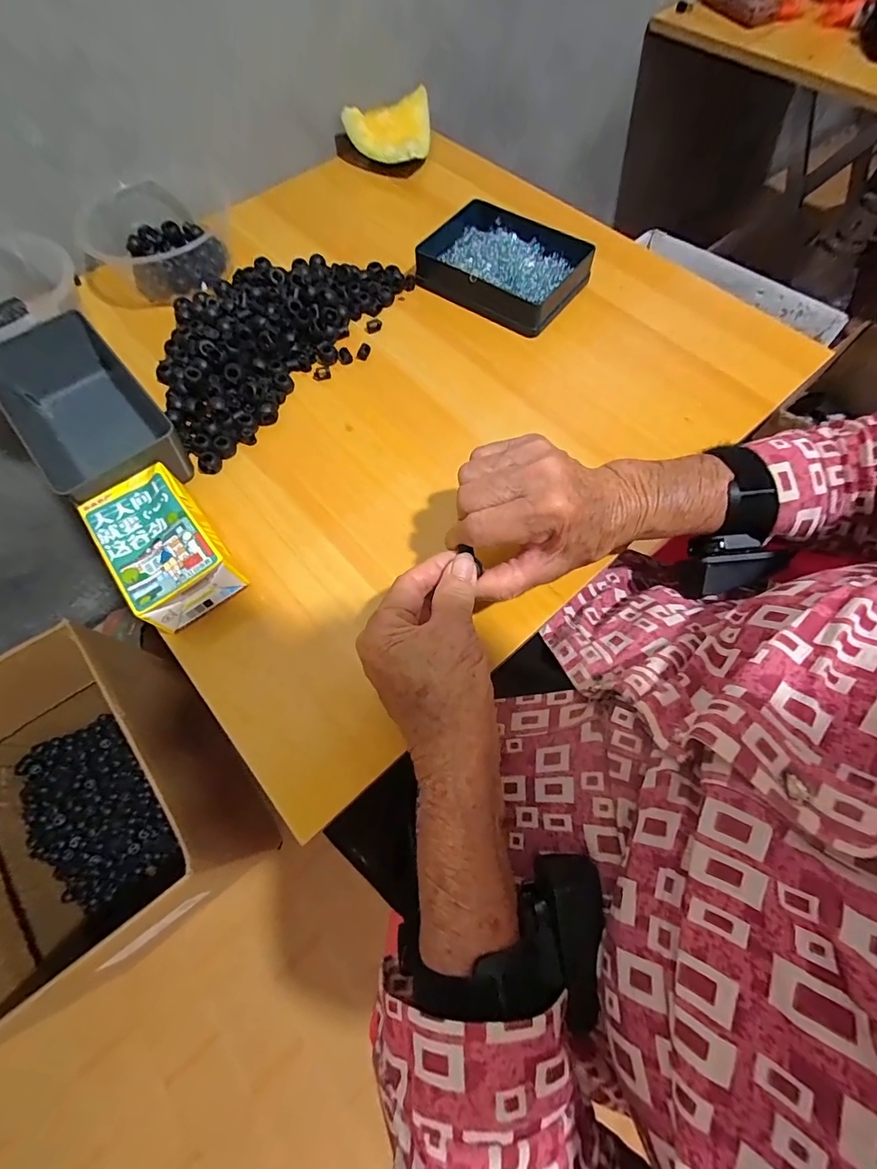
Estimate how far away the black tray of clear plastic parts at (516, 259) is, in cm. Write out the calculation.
Endpoints: (433, 232), (573, 298)
Real span ≈ 15.4 cm
Apparent span = √((573 − 433)² + (298 − 232)²) = 155 px
Focal length ≈ 450 px
Depth = focal length × real span ÷ apparent span = 450 × 15.4 ÷ 155 = 44.7 cm
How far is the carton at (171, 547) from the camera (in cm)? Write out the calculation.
Endpoints: (117, 484), (201, 617)
Real span ≈ 11.3 cm
Apparent span = √((201 − 117)² + (617 − 484)²) = 157 px
Depth = focal length × real span ÷ apparent span = 450 × 11.3 ÷ 157 = 32.4 cm
